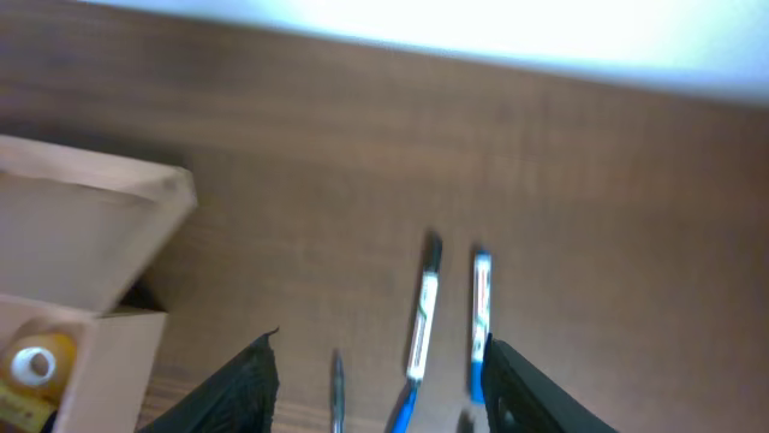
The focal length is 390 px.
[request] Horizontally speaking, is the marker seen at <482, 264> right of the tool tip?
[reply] yes
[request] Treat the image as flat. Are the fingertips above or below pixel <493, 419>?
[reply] above
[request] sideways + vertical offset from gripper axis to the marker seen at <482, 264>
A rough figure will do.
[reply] right: 10 cm, down: 13 cm
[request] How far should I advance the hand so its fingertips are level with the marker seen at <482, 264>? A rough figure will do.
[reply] roughly 26 cm
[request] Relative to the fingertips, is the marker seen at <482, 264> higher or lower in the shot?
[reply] higher
